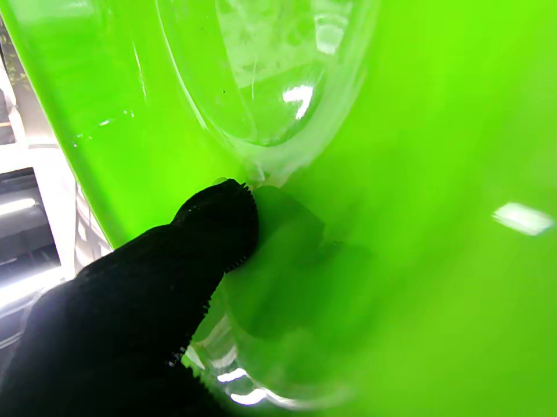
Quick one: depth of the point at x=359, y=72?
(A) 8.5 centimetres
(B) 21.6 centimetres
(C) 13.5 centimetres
(A)
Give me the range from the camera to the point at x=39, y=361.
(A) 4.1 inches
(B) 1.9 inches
(B)
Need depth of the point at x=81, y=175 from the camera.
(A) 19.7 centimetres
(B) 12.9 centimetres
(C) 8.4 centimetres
(B)
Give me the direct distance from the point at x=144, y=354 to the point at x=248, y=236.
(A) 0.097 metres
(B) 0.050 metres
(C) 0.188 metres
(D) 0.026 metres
(B)
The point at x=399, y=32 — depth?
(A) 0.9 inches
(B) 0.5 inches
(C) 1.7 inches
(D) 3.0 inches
(D)
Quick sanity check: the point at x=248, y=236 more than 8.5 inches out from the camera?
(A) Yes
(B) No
(B)
